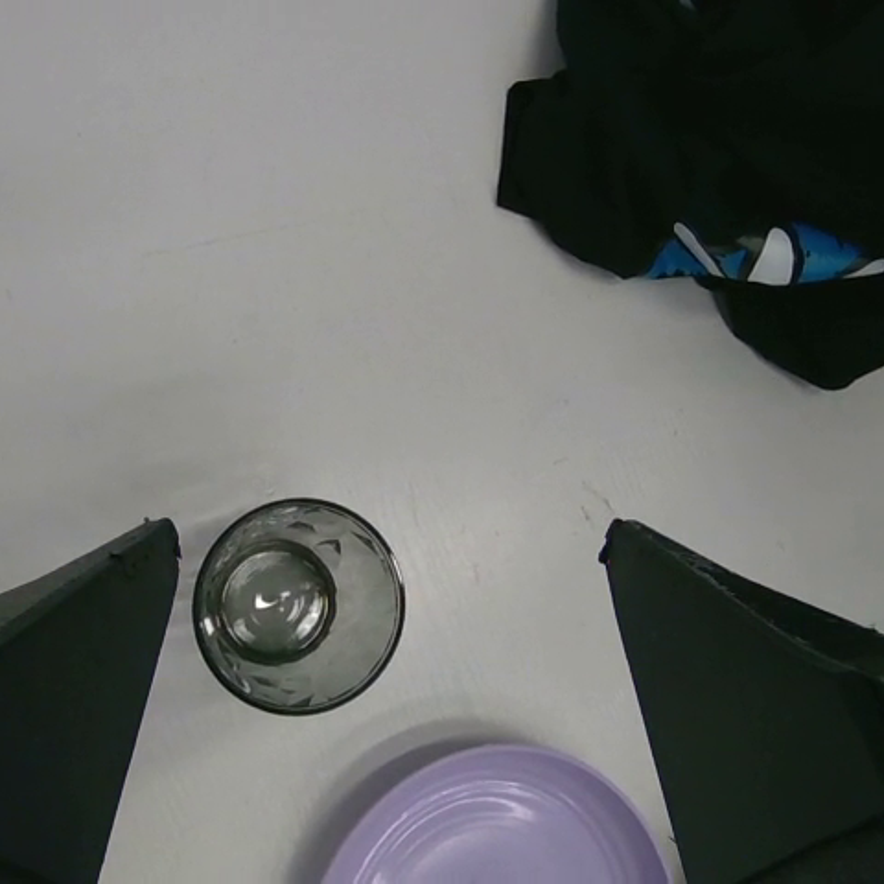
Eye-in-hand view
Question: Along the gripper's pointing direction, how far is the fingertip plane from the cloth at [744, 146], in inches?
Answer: 10.6 inches from the fingertips.

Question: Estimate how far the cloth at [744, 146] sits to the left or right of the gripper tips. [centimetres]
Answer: 17.6 centimetres right, roughly.

